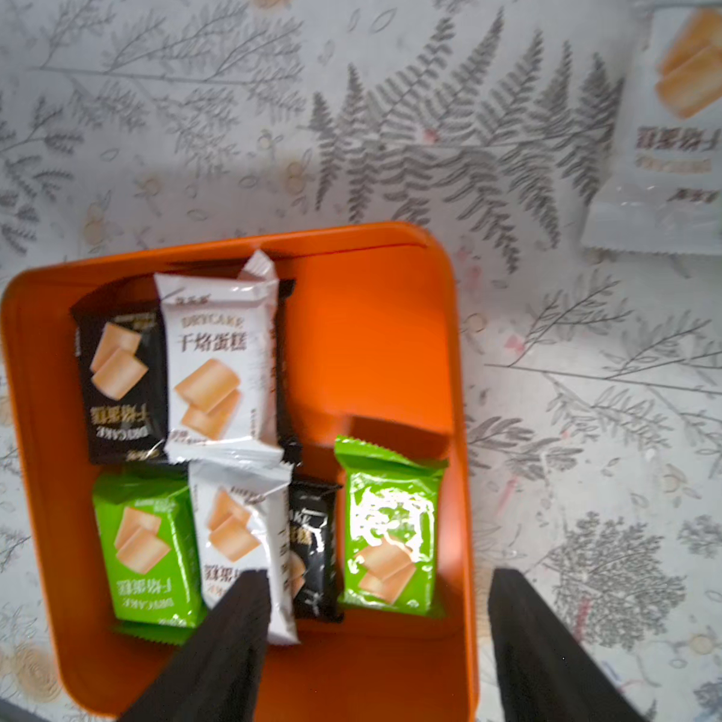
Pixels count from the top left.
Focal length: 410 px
If the camera had to dodge the green cookie packet at [142, 507], which way should it dodge, left or right?

Right

The arm sets a ruler down so it separates the green cookie packet at [142, 507] from the white packet at [663, 206]. Which side of the ruler is the green cookie packet at [142, 507] on in the image, right or left?

Left

Is the white packet at [663, 206] closer to the image's left edge than to its right edge?

No

Cropping slivers off the image's upper edge, which object is lost sooner, the green cookie packet at [142, 507] or the white packet at [663, 206]?

The white packet

